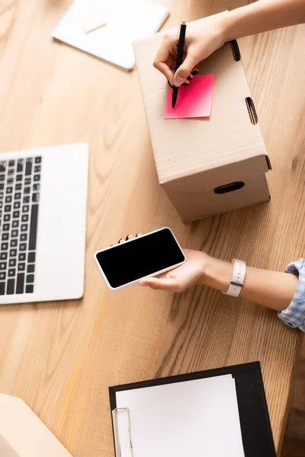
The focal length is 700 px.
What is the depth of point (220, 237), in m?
1.308
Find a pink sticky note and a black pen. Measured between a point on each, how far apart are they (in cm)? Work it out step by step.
Pink sticky note: at (192, 99), depth: about 116.5 cm
Black pen: at (179, 59), depth: about 119.2 cm
Gap in the image plane: about 7.5 cm
Depth gap = 119.2 - 116.5 = 2.7 cm
Total distance = sqrt(gap in the image plane^2 + depth gap^2) = sqrt(7.5^2 + 2.7^2) = 8.0 cm
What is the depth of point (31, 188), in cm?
140.2
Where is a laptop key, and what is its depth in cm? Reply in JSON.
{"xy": [33, 227], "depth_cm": 137.2}
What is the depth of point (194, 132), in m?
1.144
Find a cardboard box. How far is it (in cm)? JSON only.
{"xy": [207, 143], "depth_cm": 112.9}
